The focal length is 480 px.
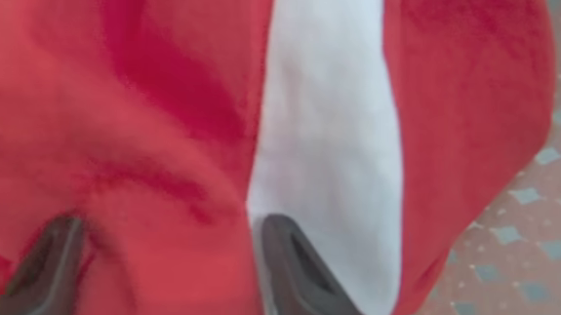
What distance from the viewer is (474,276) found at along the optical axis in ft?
0.459

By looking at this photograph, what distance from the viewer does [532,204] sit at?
0.137 m

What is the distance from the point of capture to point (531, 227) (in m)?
0.133

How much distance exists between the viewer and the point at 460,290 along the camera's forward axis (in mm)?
142

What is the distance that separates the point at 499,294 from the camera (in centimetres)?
13.2

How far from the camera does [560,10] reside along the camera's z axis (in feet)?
0.495

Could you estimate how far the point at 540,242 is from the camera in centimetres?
13.0
